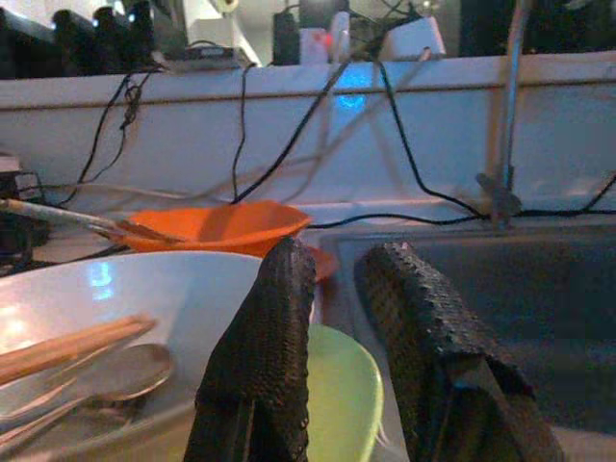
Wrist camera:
Operator: Would the point at (164, 235) be more than 0.2 m from the camera in this shot?
Robot: yes
Operator: Estimate, in the real 3D scene, the distance from the spoon at pixel (101, 371) to the point at (179, 85). Use a full sentence.
Robot: The spoon at pixel (101, 371) and the point at (179, 85) are 0.450 m apart.
Operator: Q: distance between the point at (203, 431) and the point at (14, 309)? Use a full sentence.
Robot: The real-world distance between the point at (203, 431) and the point at (14, 309) is approximately 0.171 m.
Operator: how far away is the spoon at pixel (101, 371) from the camera in this shot
Use a full sentence.
Robot: The depth of the spoon at pixel (101, 371) is 0.175 m.
Operator: Answer this for the image: the point at (14, 309) closer to the camera than the point at (235, 332)?
Robot: no
Operator: Is the point at (377, 295) out past 0.2 m from the camera?
Robot: no
Operator: What is the distance between the point at (235, 332) and the point at (377, 295), measured point to point? Use a full sentence.
Robot: The distance separating the point at (235, 332) and the point at (377, 295) is roughly 0.038 m.
Operator: From where this photo was taken, how far away is the point at (179, 85)? Use a full sentence.
Robot: The estimated depth of the point at (179, 85) from the camera is 0.530 m.
